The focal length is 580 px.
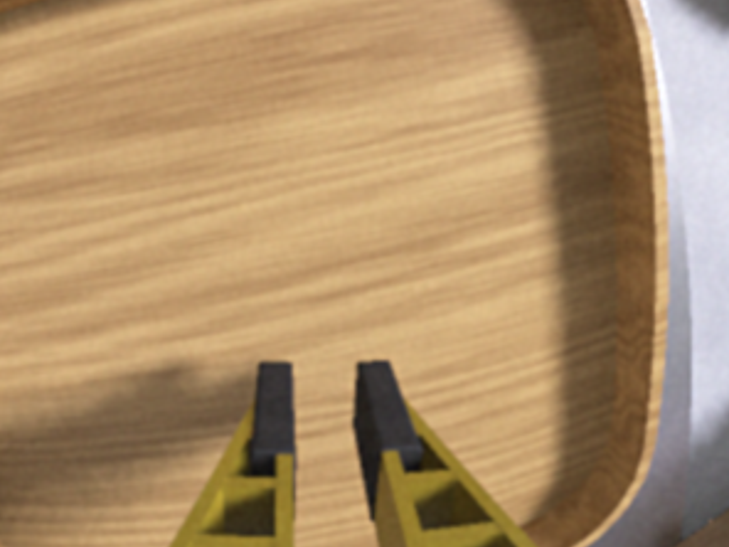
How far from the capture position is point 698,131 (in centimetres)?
16.5

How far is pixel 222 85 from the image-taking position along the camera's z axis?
0.430 feet

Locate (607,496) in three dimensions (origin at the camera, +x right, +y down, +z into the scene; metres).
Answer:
(0.086, 0.081, 0.183)

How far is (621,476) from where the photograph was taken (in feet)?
0.590

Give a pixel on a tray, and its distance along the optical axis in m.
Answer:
(240,215), 0.143 m

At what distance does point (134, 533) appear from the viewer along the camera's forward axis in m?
0.175

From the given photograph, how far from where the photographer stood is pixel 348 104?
0.138 metres

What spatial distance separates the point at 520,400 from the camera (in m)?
0.178

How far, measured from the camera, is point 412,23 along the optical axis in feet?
0.438

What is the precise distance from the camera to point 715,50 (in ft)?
0.514
